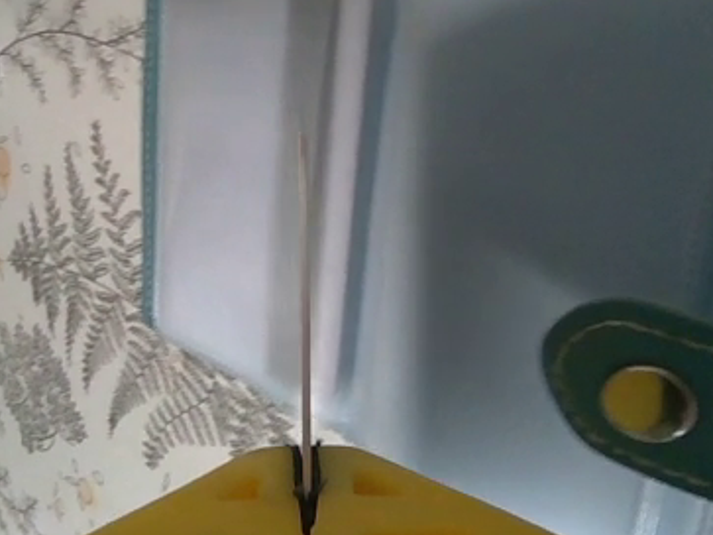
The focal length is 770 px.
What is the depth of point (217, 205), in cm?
17.4
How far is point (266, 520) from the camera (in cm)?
7.2
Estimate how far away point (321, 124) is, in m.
0.147
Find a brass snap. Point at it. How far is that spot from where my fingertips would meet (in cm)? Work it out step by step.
Where the fingertips would meet: at (306, 486), depth ≈ 9.3 cm
Brass snap: at (647, 400), depth ≈ 8.7 cm
Forward = object depth − fingertip depth = 8.7 − 9.3 = -0.6 cm
Right of the fingertips ≈ 3.9 cm
Down from the fingertips ≈ -1.2 cm
Total distance = √(forward² + right² + down²) = √((-0.6)² + 3.9² + (-1.2)²) = 4.1 cm
